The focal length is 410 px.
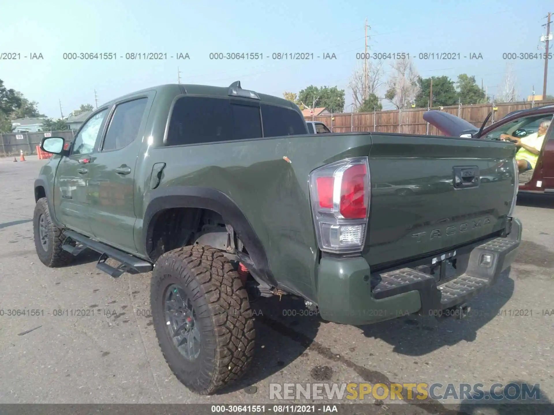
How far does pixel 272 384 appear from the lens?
8.82ft

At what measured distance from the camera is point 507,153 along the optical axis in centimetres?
297

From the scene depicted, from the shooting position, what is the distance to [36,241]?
5363 mm

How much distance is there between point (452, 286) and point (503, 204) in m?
0.83

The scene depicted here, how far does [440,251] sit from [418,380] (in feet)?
2.84

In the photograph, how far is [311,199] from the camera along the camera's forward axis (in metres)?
2.04

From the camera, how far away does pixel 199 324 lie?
2457 millimetres

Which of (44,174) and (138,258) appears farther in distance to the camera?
(44,174)

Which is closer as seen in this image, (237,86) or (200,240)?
(200,240)

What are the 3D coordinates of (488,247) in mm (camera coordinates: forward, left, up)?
(2805, -1439, -270)

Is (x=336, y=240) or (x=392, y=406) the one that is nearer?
(x=336, y=240)

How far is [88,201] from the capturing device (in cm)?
393

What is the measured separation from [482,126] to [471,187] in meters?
3.25

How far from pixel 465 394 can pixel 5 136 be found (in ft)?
149

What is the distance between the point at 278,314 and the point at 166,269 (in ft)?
4.59

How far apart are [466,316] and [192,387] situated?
2.38m

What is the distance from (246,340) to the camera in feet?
8.06

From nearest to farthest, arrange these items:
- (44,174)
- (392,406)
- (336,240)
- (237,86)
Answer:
(336,240)
(392,406)
(237,86)
(44,174)

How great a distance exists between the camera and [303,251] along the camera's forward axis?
6.97 feet

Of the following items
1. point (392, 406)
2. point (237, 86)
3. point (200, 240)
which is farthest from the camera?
point (237, 86)

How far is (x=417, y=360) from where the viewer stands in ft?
9.56

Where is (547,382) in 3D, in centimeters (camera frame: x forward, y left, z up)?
(262, -172, -111)

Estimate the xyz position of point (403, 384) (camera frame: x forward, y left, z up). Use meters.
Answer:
(2.65, -0.81, -1.14)
